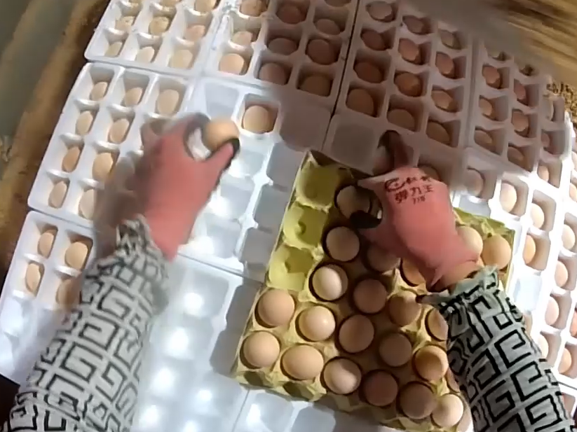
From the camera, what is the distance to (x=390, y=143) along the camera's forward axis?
44.6 centimetres

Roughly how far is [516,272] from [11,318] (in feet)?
2.349

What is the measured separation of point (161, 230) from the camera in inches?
15.13

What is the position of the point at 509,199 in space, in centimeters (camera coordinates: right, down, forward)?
(32.4, -3.4, 56.4)

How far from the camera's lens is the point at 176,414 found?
50.1 cm

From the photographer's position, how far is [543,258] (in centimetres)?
54.3

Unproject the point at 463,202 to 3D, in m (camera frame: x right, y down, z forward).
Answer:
(0.239, -0.024, 0.548)

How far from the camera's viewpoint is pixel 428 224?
1.298 ft

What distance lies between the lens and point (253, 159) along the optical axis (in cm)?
55.1

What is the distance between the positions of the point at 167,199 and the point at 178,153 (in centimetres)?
4.6

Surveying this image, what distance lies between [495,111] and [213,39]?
1.426ft

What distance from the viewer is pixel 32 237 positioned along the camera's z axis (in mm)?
526

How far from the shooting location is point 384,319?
481 mm

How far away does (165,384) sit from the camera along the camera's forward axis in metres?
0.512

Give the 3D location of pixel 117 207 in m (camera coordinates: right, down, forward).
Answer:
(-0.218, -0.014, 0.522)
